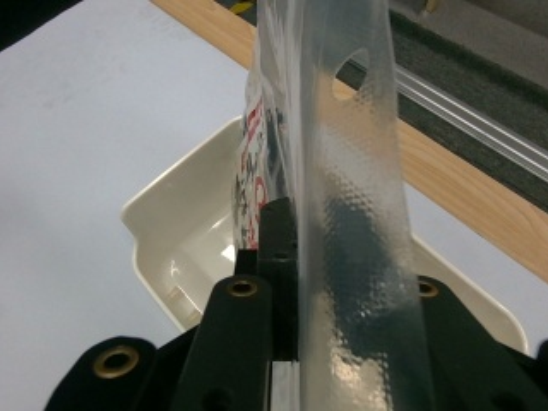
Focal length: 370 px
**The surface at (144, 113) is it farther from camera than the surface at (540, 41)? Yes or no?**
no

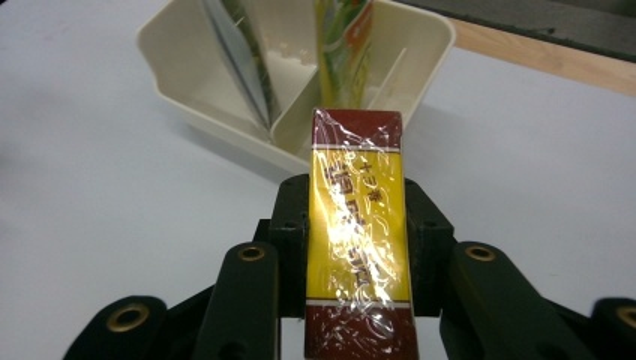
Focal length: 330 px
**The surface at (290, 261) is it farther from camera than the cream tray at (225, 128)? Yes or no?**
no

